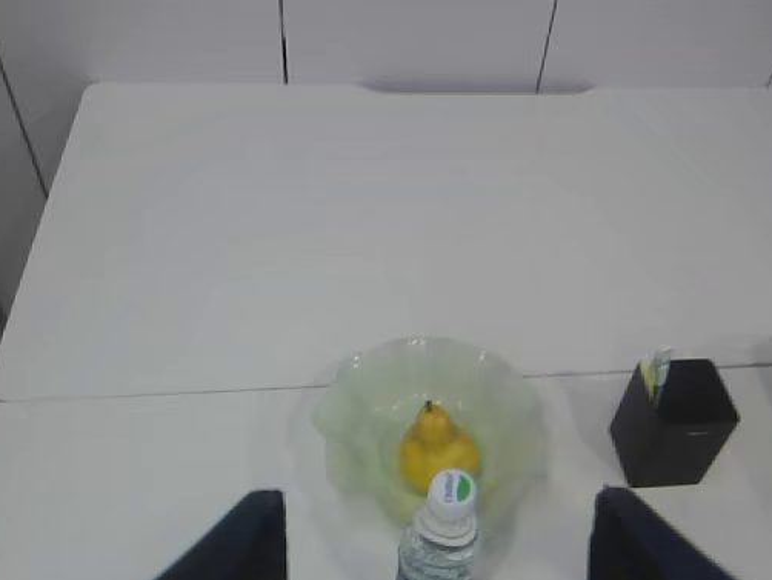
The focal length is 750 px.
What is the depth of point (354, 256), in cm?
93.5
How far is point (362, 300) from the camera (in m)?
0.89
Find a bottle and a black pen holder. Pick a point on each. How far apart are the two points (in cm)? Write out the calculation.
Bottle: at (435, 553), depth: about 53.7 cm
Black pen holder: at (668, 439), depth: about 67.1 cm
Difference in the image plane: about 21.7 cm
Depth difference = 67.1 - 53.7 = 13.4 cm
Total distance = sqrt(difference in the image plane^2 + depth difference^2) = sqrt(21.7^2 + 13.4^2) = 25.5 cm
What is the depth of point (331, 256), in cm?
93.2
